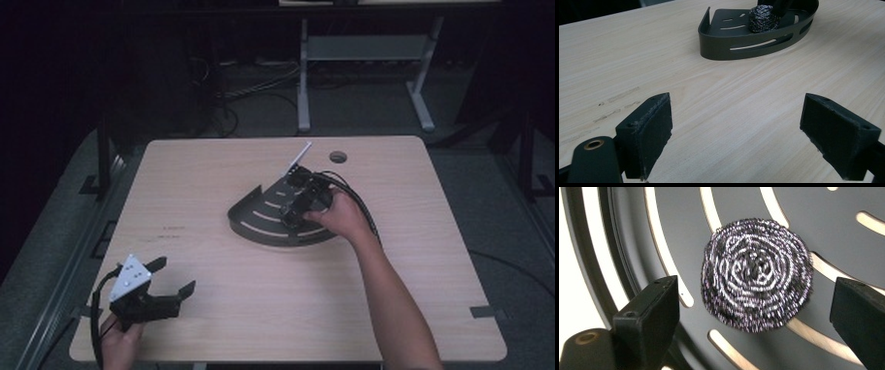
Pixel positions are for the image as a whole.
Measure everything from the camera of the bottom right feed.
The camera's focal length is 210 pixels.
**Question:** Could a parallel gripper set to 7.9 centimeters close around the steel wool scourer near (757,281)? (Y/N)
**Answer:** Y

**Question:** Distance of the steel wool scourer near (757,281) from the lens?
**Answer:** Its depth is about 99 millimeters.

